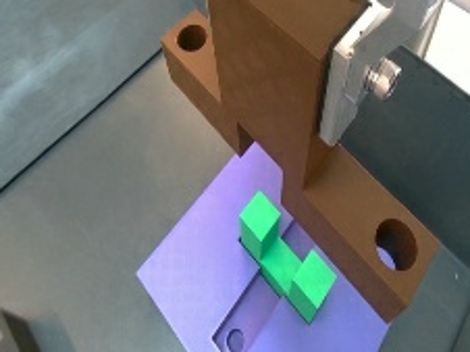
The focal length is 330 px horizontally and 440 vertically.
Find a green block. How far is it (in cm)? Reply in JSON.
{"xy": [312, 282], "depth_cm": 30.0}
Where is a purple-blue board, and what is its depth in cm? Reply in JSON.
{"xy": [248, 344], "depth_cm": 34.5}
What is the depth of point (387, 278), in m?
0.145
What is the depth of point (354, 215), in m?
0.158
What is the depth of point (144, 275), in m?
0.353
